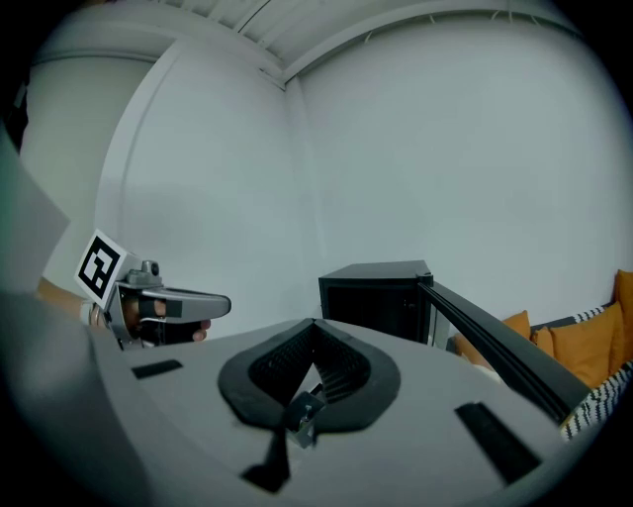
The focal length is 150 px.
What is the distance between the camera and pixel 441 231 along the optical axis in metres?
0.567

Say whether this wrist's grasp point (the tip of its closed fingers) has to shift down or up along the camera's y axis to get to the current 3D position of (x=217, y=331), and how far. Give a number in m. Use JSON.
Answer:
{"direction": "down", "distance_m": 0.301}

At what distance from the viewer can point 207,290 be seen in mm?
516

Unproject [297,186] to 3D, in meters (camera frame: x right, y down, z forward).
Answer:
(-0.130, -0.419, 0.975)

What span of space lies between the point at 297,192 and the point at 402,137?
71.1cm

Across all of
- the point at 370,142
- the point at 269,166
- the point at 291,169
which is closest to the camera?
the point at 370,142

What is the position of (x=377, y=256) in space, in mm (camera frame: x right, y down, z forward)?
(323, 48, 756)

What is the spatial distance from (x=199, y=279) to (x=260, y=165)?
68.3 centimetres

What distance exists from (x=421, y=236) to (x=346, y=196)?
0.452m

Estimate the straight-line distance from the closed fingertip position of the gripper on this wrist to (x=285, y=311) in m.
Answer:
0.813

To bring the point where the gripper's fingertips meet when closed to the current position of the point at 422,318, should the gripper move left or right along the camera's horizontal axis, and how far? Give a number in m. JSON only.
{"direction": "right", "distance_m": 0.285}

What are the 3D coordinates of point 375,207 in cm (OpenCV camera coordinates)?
(30.9, -21.2, 73.9)

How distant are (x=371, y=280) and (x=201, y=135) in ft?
3.143

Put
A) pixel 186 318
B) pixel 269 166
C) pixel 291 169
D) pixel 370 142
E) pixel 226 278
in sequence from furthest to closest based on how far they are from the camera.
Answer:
1. pixel 291 169
2. pixel 269 166
3. pixel 370 142
4. pixel 226 278
5. pixel 186 318

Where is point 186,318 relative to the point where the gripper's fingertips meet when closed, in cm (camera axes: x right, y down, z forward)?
(-13.2, 2.3, 1.5)

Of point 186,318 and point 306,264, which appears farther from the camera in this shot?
point 306,264

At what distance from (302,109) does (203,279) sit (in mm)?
1322

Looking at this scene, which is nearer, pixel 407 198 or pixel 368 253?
pixel 407 198

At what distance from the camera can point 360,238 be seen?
0.801m

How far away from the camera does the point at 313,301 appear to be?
958mm

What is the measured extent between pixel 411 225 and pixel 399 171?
277 mm

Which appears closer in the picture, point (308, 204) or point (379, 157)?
point (379, 157)

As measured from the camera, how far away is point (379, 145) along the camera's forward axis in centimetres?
68.2

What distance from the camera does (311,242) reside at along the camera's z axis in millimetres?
937

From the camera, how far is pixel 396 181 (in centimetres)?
66.4

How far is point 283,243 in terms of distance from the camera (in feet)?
2.883

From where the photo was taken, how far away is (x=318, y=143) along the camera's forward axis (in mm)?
892
